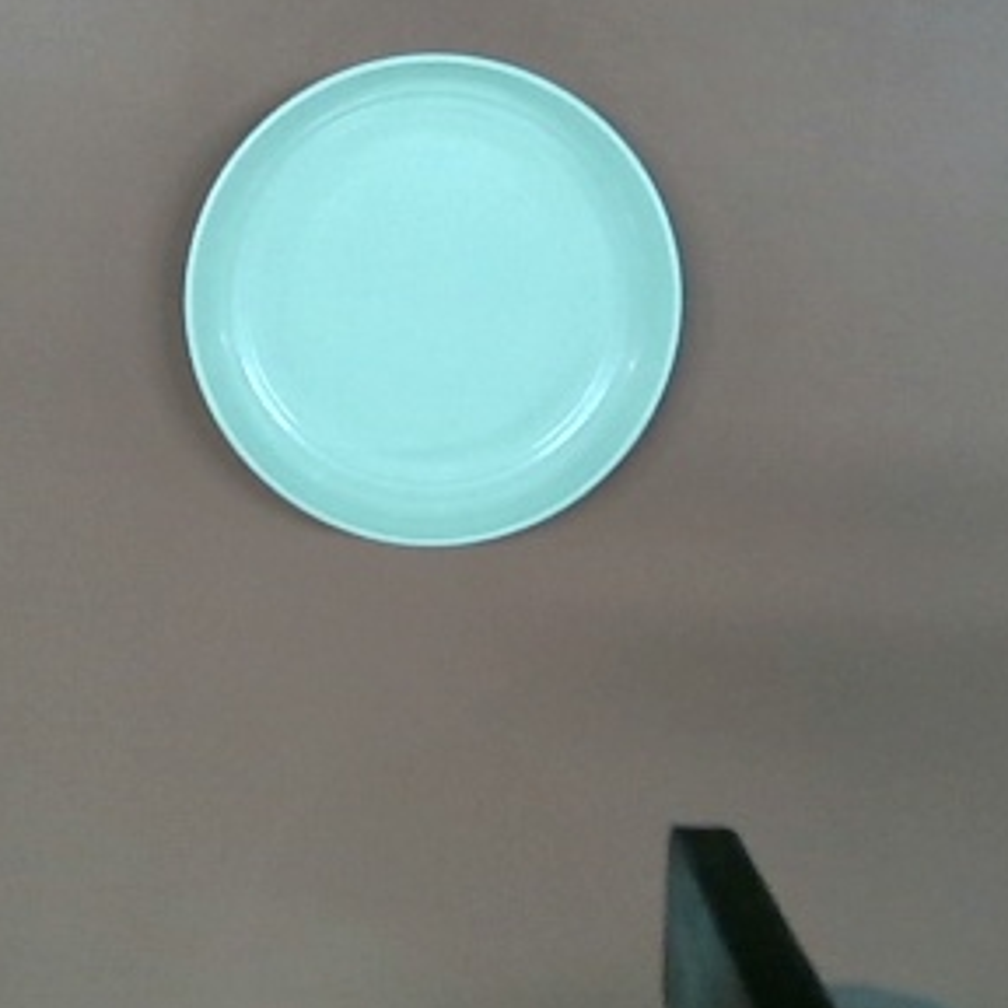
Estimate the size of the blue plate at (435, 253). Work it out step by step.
Actual size ~ 19.7 cm
Edge pixels: (213, 190), (652, 409)
Apparent size = sqrt((652 - 213)**2 + (409 - 190)**2) = 491 px
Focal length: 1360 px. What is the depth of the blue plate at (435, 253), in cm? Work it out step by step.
Depth = focal length * actual size / apparent size = 1360 * 19.7 / 491 = 54.6 cm
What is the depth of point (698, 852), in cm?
14.0
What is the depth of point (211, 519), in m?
0.58
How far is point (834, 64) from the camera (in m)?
0.55
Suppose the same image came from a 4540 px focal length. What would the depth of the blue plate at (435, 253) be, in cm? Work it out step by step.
Depth = focal length * actual size / apparent size = 4540 * 19.7 / 491 = 182.2 cm
